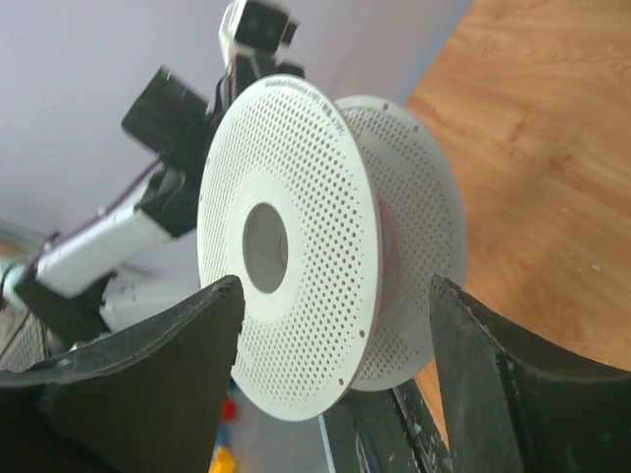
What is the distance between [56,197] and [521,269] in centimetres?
79.1

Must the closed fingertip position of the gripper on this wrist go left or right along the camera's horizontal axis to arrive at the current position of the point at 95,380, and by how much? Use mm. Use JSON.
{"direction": "left", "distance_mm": 40}

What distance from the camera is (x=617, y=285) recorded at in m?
0.310

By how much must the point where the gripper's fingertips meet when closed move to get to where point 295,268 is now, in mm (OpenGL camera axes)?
(-16, 0, -78)

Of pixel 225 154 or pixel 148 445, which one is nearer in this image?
pixel 148 445

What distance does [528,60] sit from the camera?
1.675 ft

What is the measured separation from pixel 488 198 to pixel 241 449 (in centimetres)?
59.8

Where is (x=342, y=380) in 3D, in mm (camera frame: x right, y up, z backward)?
(13, -68, -200)

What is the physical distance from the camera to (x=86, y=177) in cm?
79.4

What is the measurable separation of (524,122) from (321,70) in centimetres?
39.7

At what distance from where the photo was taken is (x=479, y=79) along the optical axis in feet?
1.937

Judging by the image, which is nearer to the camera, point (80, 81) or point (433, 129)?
point (433, 129)

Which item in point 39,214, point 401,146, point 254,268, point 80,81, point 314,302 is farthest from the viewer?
point 39,214

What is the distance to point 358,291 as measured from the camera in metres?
0.187

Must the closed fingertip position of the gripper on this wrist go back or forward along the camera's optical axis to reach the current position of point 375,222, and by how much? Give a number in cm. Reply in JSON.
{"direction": "forward", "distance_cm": 2.8}

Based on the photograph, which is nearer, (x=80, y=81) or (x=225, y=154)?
(x=225, y=154)

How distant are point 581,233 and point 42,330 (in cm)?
91.5

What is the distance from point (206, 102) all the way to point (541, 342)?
395 millimetres

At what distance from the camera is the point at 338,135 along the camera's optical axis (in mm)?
194

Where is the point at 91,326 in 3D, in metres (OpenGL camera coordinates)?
(-0.290, -0.117, -0.572)

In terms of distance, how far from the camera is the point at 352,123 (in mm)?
280

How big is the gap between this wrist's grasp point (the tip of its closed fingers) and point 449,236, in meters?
0.094

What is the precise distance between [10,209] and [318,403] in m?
0.822

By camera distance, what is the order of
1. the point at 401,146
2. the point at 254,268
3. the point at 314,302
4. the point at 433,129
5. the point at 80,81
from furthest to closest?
the point at 80,81
the point at 433,129
the point at 254,268
the point at 401,146
the point at 314,302

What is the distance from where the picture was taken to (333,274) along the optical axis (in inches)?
7.88

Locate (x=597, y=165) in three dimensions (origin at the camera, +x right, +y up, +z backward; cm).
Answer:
(25.9, 6.6, -36.6)

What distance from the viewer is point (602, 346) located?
302mm
